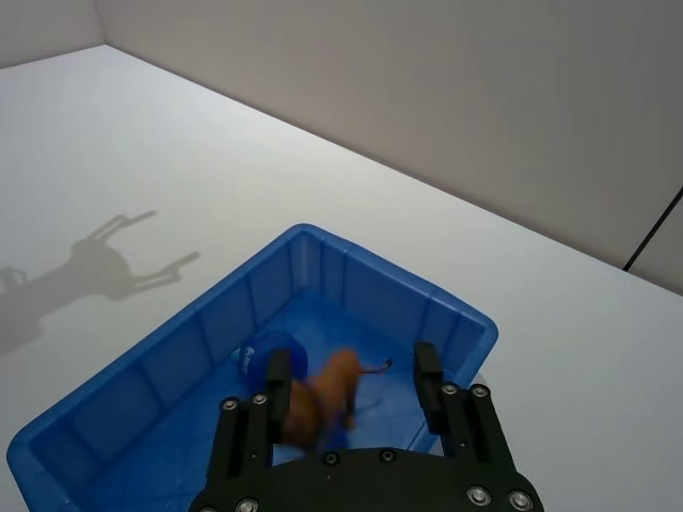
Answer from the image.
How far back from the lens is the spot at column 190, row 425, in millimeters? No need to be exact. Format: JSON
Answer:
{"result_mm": 296}
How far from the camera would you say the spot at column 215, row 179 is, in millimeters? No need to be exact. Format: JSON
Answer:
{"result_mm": 525}
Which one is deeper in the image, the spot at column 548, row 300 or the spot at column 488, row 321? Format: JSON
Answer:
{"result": "spot at column 548, row 300"}
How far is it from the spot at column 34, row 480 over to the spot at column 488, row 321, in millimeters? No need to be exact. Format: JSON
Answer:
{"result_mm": 271}
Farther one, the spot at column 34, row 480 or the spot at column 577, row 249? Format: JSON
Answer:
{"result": "spot at column 577, row 249"}
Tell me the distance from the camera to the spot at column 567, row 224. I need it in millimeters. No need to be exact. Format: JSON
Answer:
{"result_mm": 455}
